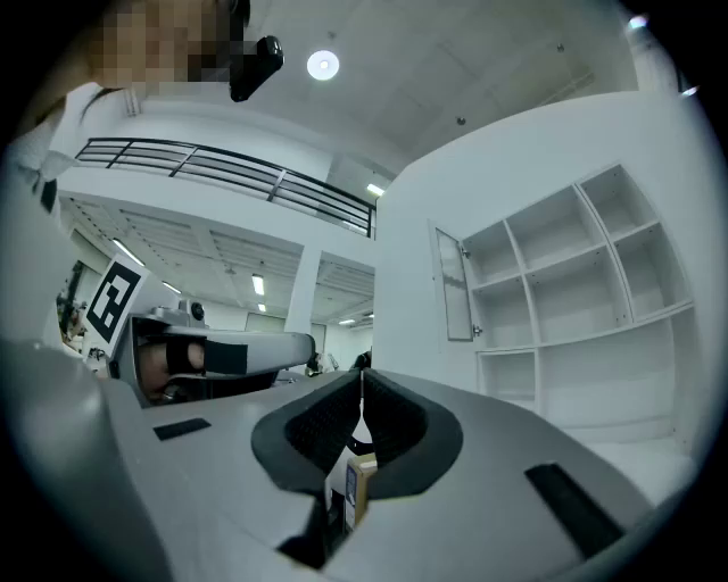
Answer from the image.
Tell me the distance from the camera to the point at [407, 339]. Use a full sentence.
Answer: The camera is separated from the point at [407, 339] by 1.47 metres.
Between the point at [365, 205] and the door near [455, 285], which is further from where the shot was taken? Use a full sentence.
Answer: Between the door near [455, 285] and the point at [365, 205], the object deeper in the scene is the point at [365, 205].
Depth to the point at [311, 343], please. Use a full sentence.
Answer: The point at [311, 343] has a depth from the camera of 0.12 metres.
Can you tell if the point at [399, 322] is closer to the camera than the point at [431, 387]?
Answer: no
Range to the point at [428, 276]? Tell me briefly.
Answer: The camera depth at the point at [428, 276] is 1.44 metres.
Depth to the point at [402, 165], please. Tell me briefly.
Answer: The point at [402, 165] sits 3.31 metres from the camera.
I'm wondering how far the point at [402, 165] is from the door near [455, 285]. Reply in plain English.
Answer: Straight-line distance, the door near [455, 285] to the point at [402, 165]: 3.76 metres.
